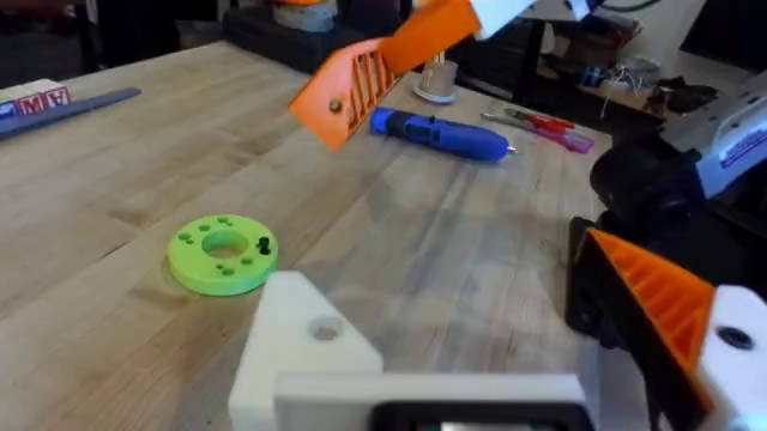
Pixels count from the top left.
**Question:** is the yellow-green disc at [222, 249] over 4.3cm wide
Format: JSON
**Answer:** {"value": true}

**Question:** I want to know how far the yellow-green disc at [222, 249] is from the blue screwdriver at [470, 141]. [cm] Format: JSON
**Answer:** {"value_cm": 39}

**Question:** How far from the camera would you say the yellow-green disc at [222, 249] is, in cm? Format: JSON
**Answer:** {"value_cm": 40}

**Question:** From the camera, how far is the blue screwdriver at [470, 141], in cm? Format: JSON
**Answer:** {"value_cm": 63}

